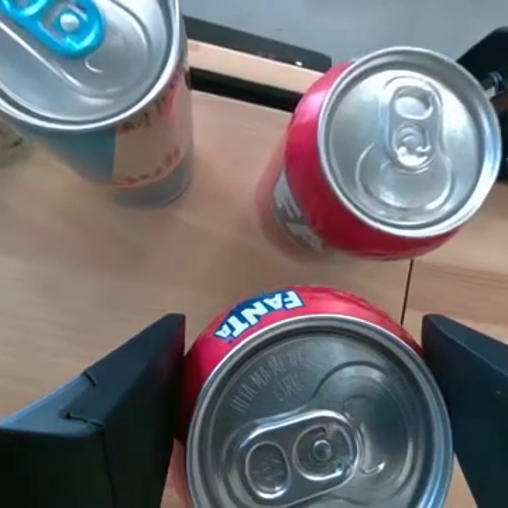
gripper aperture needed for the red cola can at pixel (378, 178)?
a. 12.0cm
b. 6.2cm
b. 6.2cm
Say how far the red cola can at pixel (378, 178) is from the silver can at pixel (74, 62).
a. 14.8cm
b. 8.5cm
b. 8.5cm
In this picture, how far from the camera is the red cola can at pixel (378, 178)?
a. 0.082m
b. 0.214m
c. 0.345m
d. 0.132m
d. 0.132m
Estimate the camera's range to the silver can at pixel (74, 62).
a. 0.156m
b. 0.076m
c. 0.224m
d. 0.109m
d. 0.109m
